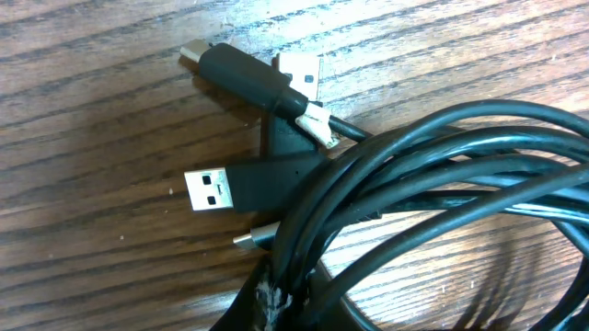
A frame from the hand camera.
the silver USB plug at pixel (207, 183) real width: 11 mm
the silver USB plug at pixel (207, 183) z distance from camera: 88 mm
